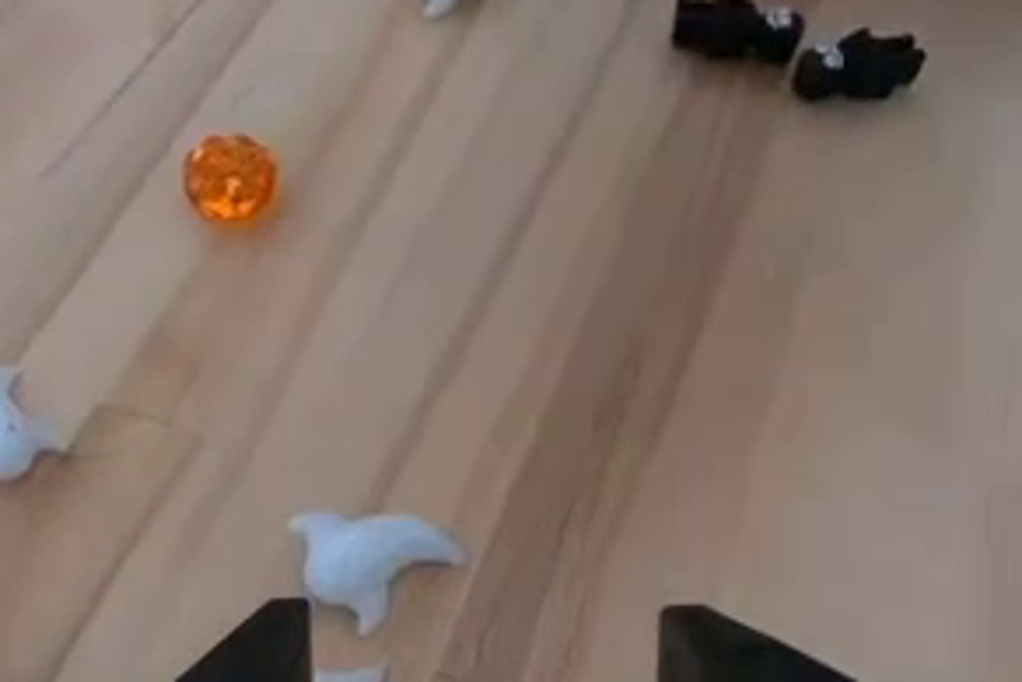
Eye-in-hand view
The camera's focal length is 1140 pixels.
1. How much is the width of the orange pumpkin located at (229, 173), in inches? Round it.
The orange pumpkin located at (229, 173): about 1 in.
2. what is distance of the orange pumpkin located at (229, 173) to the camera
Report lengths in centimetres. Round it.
The orange pumpkin located at (229, 173) sits about 27 cm away.
